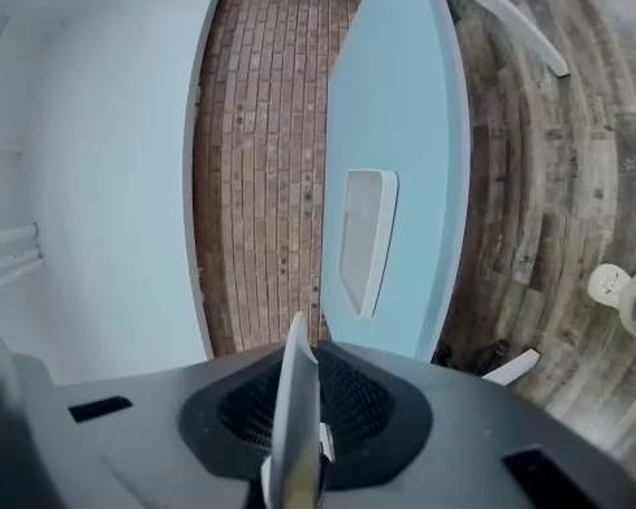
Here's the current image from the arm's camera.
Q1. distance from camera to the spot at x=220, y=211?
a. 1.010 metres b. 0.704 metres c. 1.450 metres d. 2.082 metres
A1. a. 1.010 metres

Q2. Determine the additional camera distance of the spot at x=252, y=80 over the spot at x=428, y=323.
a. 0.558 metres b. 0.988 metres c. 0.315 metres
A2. a. 0.558 metres

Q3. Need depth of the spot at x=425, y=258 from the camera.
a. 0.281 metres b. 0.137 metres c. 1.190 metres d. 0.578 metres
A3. a. 0.281 metres

